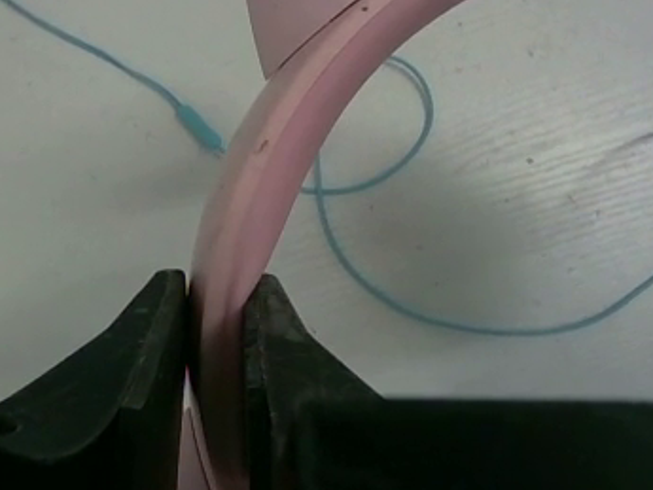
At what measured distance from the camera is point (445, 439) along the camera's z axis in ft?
0.110

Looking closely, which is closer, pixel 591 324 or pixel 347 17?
pixel 347 17

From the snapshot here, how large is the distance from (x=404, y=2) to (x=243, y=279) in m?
0.053

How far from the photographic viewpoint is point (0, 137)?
31.9cm

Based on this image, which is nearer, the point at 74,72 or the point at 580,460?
the point at 580,460

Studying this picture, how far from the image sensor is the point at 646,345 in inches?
13.60

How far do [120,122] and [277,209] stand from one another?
8.91 inches

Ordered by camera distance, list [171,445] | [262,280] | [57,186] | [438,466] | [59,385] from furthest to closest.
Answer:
[57,186]
[262,280]
[171,445]
[59,385]
[438,466]

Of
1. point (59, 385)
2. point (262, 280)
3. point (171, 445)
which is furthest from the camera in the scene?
point (262, 280)

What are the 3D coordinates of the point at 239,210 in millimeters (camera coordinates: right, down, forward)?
(-15, -6, 120)

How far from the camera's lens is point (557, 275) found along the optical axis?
0.343 meters

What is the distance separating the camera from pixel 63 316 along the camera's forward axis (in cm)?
31.8

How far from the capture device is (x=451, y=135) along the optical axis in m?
0.342

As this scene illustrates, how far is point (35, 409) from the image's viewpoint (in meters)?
0.078

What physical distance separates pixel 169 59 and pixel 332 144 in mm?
85

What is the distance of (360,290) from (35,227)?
0.149m

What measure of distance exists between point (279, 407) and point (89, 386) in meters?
0.024

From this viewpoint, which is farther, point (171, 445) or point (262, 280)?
point (262, 280)

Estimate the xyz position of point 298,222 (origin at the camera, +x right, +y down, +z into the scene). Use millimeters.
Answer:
(-14, -11, 332)

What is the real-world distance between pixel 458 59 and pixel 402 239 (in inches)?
3.45

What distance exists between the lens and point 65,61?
32.4 cm

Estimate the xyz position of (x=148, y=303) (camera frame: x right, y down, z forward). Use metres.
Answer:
(-0.030, 0.010, 0.120)

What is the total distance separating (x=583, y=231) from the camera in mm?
346
